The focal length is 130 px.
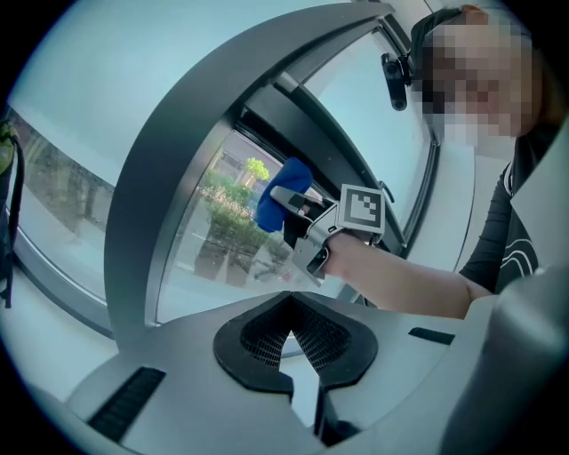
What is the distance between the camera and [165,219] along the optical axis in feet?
0.434

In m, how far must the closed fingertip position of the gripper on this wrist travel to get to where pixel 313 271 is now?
0.090

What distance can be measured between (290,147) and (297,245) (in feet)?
0.581

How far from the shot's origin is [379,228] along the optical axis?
15.7 cm

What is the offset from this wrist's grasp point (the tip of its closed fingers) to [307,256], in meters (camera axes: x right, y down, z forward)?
(0.021, -0.009, 0.085)

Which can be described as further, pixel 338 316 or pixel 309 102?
pixel 309 102

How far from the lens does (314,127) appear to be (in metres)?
0.216

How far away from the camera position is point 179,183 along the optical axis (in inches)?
4.91

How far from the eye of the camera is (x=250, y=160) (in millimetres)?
269

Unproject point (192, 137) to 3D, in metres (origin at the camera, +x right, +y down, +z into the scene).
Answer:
(-0.105, -0.099, 0.115)

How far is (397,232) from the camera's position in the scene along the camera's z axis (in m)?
0.477

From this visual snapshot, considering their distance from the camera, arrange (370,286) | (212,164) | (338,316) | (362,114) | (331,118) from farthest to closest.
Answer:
1. (362,114)
2. (212,164)
3. (331,118)
4. (370,286)
5. (338,316)

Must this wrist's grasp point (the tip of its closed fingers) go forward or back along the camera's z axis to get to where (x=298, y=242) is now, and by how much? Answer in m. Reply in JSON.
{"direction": "forward", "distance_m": 0.099}

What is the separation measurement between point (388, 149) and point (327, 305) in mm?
592

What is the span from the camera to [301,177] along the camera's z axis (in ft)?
0.787

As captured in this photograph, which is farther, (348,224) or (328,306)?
(348,224)

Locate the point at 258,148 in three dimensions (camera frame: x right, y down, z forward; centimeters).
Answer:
(-6.2, -16.8, 26.3)

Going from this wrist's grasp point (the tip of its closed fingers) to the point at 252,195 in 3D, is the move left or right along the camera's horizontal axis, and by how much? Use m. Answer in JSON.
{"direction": "left", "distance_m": 0.089}

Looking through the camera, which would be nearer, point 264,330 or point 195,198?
point 264,330

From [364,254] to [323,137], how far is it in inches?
8.83

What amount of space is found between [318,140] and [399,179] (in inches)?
20.31

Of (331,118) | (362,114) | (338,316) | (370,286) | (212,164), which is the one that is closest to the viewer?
(338,316)

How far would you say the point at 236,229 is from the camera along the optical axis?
0.317 meters

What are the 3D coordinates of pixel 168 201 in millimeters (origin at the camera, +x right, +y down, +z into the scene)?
(-137, -29, 125)

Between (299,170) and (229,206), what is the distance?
0.563 feet

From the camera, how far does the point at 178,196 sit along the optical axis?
14.6 centimetres

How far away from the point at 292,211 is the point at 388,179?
0.489 metres
